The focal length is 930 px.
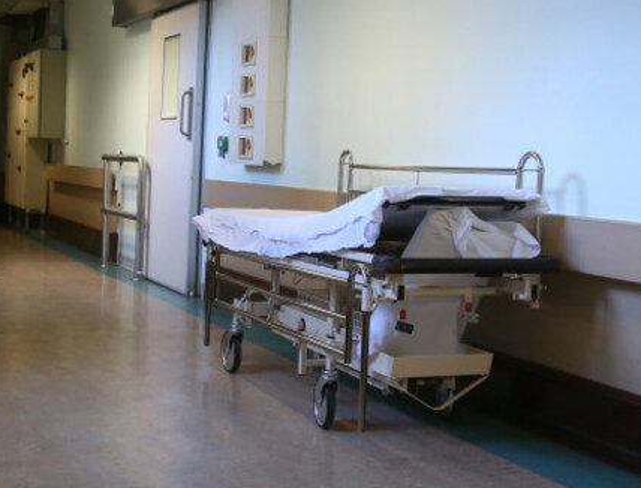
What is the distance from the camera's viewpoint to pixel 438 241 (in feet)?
12.1

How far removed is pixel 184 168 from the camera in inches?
307

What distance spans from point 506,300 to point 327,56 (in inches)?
85.4

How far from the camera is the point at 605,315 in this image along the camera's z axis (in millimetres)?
3787

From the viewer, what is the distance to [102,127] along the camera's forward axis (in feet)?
34.6

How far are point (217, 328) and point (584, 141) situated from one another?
11.0ft

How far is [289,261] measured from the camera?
4307 mm

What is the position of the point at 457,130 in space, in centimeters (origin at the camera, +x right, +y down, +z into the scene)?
(66, -55, 448)

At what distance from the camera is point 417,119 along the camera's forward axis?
4.81m

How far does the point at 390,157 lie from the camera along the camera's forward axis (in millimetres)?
5047

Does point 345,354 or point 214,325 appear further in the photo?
point 214,325

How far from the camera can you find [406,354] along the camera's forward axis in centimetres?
396

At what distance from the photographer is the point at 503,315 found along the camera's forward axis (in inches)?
173

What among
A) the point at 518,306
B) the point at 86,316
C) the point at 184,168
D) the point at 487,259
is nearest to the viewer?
the point at 487,259

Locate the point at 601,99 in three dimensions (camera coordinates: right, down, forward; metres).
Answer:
(1.13, -0.58, 3.69)

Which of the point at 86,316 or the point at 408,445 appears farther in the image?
the point at 86,316

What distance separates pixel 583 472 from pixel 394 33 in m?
2.56

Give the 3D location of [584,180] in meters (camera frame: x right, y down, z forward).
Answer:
(1.08, -0.26, 3.77)

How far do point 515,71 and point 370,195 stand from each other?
108 cm

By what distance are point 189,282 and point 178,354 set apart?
88.5 inches

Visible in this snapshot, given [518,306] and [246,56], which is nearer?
[518,306]

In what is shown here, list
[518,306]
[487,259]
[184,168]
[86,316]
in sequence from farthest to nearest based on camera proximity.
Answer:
[184,168]
[86,316]
[518,306]
[487,259]

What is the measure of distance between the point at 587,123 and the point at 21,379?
297 centimetres
